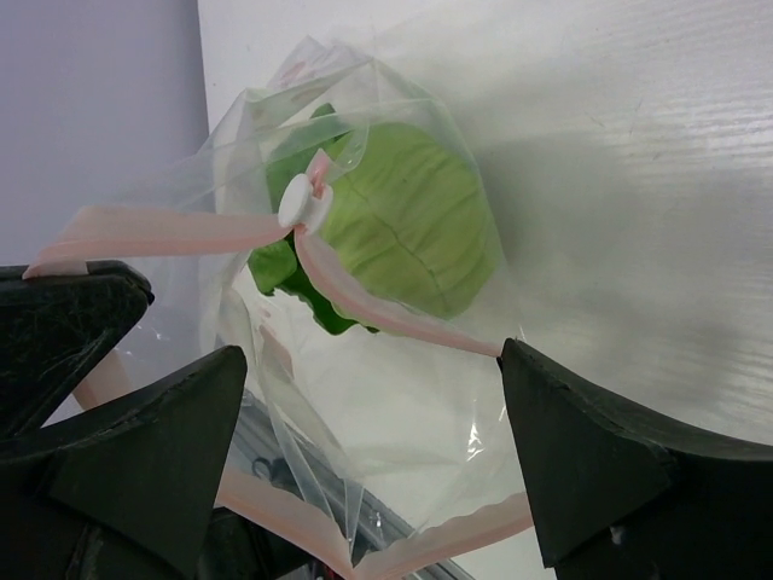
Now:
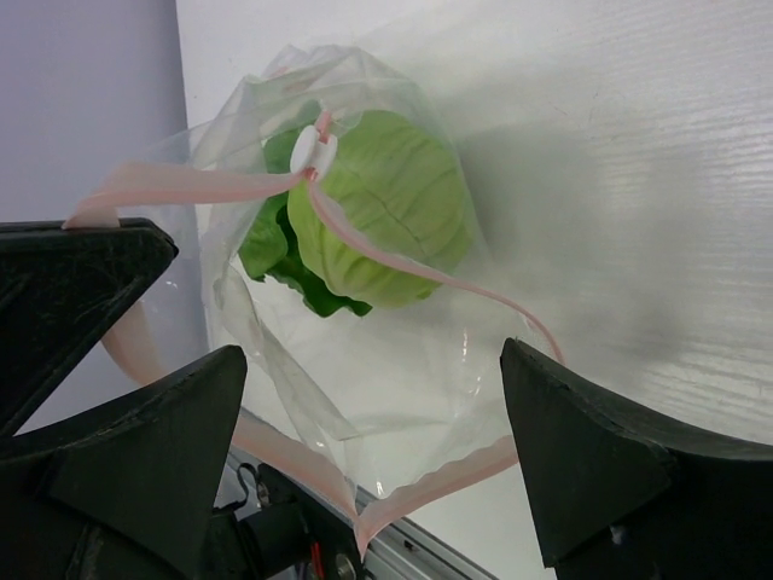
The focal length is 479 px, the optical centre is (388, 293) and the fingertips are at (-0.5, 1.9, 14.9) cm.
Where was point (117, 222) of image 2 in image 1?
[85, 269]
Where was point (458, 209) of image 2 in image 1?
[479, 236]
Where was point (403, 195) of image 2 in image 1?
[417, 225]
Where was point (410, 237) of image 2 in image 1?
[423, 270]
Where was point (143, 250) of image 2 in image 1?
[112, 301]
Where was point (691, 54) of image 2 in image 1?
[757, 63]
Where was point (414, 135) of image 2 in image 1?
[433, 154]
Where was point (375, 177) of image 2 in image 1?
[386, 203]
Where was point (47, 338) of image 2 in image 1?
[9, 397]
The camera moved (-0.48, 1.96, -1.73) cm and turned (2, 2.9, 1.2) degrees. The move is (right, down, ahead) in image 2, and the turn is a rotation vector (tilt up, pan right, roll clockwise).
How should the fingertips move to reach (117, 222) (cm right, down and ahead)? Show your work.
In image 1: (85, 269)
Lens distortion: small
With the camera's turn undone = (85, 269) rotated by (-2, -2.9, -1.2) degrees = (50, 292)
Disparity in y = 292 - 222 = 70 px
Pixels from centre = 292 - 293 = -1 px
Depth = (focal length × move down - pixels from centre × move ahead) / disparity = (479 × 1.96 - (-1) × (-1.73)) / 70 = (938.84 - 1.73) / 70 = 937.11 / 70 = 13.4 cm
Right of the camera = (x - centre x) × depth / focal length = (117 - 388) × 13.4 / 479 = -7.6 cm
Down from the camera = (y - centre y) × depth / focal length = (222 - 293) × 13.4 / 479 = -2.0 cm
From the fingertips = (right, down, depth) - fingertips = (-7.6, -2.0, 13.4) - (-0.5, 1.9, 14.9) = (-7.1, -3.9, -1.5) cm
Would closing now pinch that exact spot? no
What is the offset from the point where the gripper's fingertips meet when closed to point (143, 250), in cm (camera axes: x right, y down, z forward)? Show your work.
In image 1: (112, 301)
Lens distortion: small
With the camera's turn undone = (112, 301) rotated by (-2, -2.9, -1.2) degrees = (79, 324)
Disparity in y = 324 - 250 = 74 px
Pixels from centre = 324 - 293 = 31 px
Depth = (focal length × move down - pixels from centre × move ahead) / disparity = (479 × 1.96 - 31 × (-1.73)) / 74 = (938.84 - (-53.63)) / 74 = 992.47 / 74 = 13.4 cm
Right of the camera = (x - centre x) × depth / focal length = (143 - 388) × 13.4 / 479 = -6.9 cm
Down from the camera = (y - centre y) × depth / focal length = (250 - 293) × 13.4 / 479 = -1.2 cm
From the fingertips = (right, down, depth) - fingertips = (-6.9, -1.2, 13.4) - (-0.5, 1.9, 14.9) = (-6.4, -3.1, -1.5) cm
Would closing now pinch that exact spot? no
